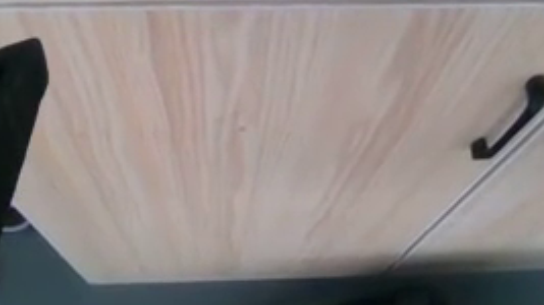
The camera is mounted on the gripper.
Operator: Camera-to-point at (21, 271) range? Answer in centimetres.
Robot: 98.0 cm
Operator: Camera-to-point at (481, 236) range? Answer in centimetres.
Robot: 82.2 cm
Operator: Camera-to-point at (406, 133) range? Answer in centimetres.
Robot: 51.7 cm
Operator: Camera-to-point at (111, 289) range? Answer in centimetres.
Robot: 98.0 cm
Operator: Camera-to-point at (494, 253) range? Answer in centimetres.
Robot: 91.0 cm
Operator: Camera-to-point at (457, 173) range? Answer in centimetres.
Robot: 61.0 cm
